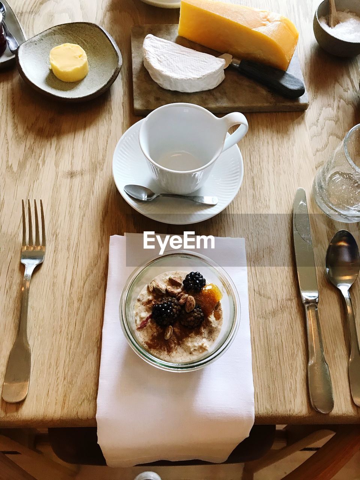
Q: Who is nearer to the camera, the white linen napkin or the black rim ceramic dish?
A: white linen napkin
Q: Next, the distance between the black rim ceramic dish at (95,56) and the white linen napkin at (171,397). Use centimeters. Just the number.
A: 42.6
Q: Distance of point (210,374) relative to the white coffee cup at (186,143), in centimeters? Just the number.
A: 24.8
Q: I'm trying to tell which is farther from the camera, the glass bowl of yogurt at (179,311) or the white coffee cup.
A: white coffee cup
